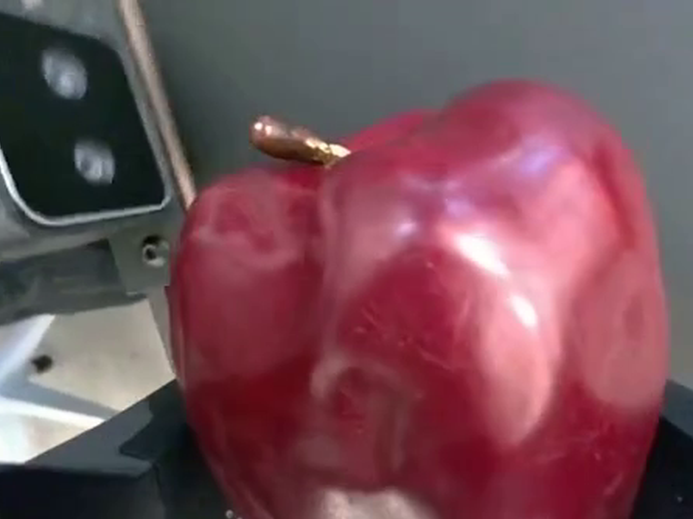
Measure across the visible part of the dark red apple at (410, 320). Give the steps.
Real span ≈ 7.1 cm
Edges: (173, 320), (667, 320)
Span in the image = 667 - 173 = 494 px
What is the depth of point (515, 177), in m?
0.062
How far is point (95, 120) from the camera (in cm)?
10.0
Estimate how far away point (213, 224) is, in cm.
6.8
